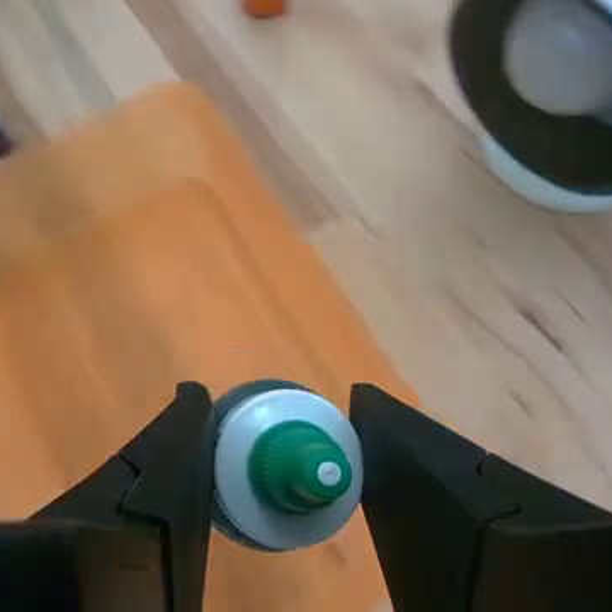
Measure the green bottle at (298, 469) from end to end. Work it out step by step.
Real size ≈ 1.4 cm
Edges: (276, 425), (317, 507)
Size in the image = √((317 - 276)² + (507 - 425)²) = 92 px
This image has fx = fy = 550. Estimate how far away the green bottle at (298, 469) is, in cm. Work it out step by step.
Depth = focal length · real size / size in the image = 550 · 1.4 / 92 = 8.4 cm
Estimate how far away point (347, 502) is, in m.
0.092
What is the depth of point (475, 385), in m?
0.274
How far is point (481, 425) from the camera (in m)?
0.266
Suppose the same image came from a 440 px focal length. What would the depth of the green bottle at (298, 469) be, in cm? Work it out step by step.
Depth = focal length · real size / size in the image = 440 · 1.4 / 92 = 6.7 cm
